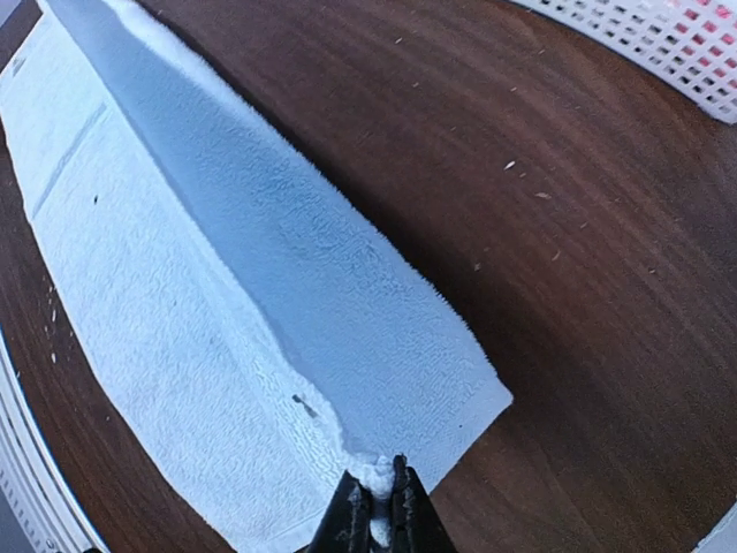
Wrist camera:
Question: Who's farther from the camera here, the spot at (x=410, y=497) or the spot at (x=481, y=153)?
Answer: The spot at (x=481, y=153).

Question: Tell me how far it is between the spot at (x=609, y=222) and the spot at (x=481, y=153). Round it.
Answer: 8 cm.

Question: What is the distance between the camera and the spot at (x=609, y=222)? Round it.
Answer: 18 cm.

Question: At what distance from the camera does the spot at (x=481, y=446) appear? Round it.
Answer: 17 cm.

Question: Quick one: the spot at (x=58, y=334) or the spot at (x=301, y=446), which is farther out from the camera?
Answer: The spot at (x=58, y=334).

